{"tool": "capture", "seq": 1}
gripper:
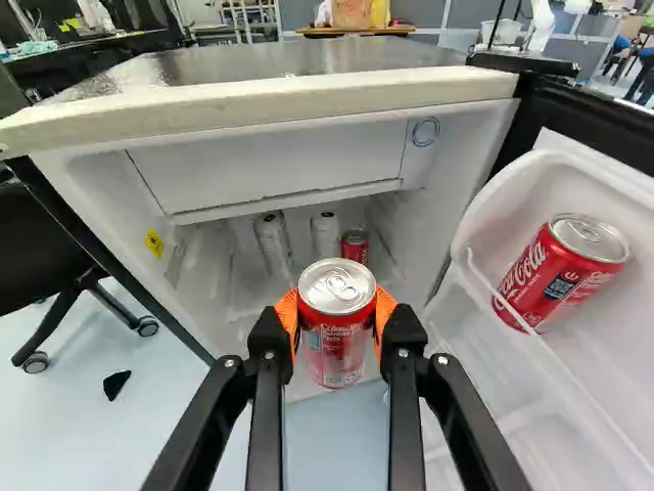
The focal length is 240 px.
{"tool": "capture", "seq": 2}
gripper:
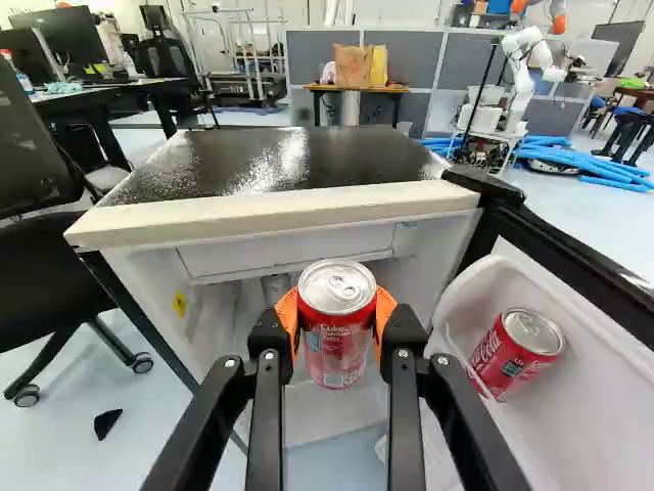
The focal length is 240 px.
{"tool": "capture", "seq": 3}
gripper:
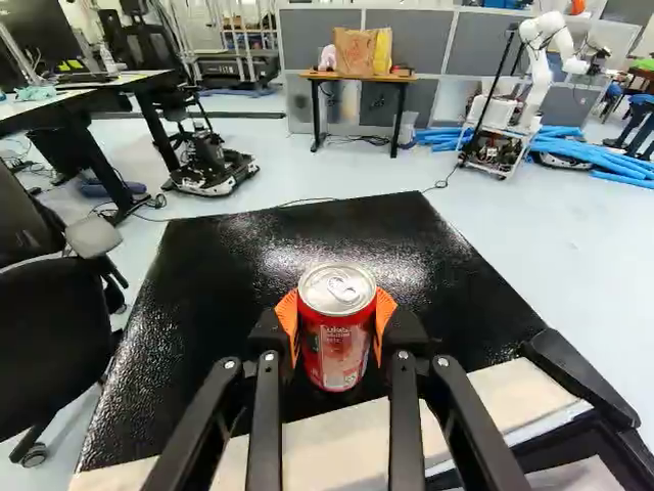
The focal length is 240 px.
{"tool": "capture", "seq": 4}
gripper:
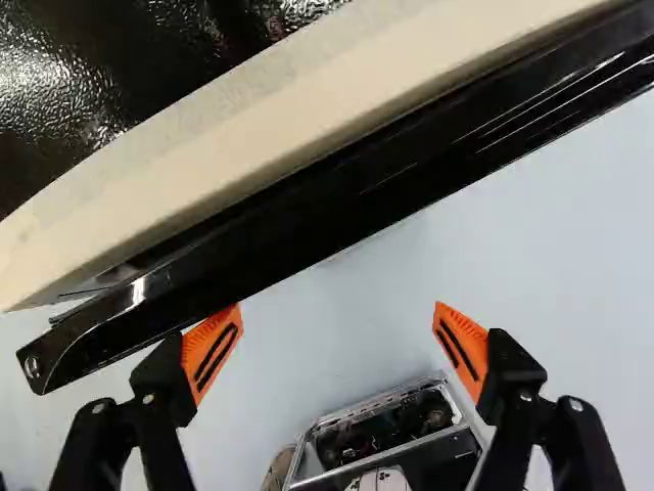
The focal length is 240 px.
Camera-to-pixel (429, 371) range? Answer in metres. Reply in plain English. The range from the camera to pixel (429, 371) is 0.893m.
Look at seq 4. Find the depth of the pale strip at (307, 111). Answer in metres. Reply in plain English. The estimated depth of the pale strip at (307, 111) from the camera is 0.113m.
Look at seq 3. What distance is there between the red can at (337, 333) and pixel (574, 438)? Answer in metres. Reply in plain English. From the red can at (337, 333) to pixel (574, 438) it is 0.266m.
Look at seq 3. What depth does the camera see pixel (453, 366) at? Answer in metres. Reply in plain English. The camera is separated from pixel (453, 366) by 0.118m.
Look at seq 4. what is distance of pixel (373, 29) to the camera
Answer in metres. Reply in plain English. The depth of pixel (373, 29) is 0.108m.
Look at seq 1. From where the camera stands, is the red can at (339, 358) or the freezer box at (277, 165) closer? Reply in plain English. Looking at the red can at (339, 358) and the freezer box at (277, 165), what sits nearer the lens is the red can.
